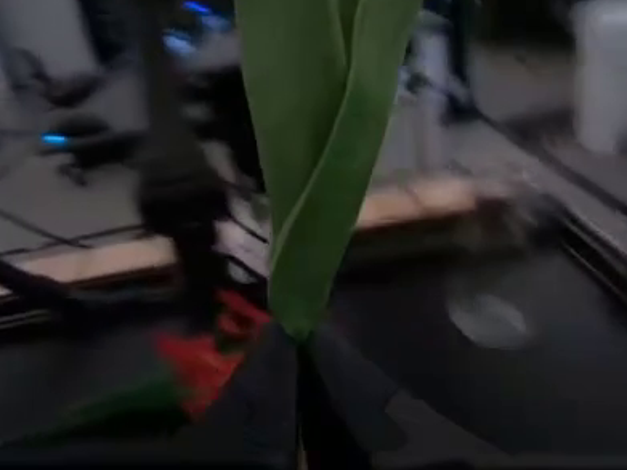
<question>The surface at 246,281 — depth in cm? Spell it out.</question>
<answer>Fifty-three centimetres</answer>
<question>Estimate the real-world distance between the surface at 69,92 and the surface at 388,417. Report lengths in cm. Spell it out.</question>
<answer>Three hundred forty-one centimetres</answer>
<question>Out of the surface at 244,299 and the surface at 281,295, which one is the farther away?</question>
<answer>The surface at 244,299</answer>
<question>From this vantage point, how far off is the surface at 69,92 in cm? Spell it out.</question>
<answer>Three hundred centimetres</answer>
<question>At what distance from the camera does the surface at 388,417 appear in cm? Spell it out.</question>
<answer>Seven centimetres</answer>
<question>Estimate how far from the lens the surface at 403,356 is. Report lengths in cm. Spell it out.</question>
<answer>Forty-three centimetres</answer>
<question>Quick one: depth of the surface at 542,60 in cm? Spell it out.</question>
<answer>Four hundred thirty-one centimetres</answer>
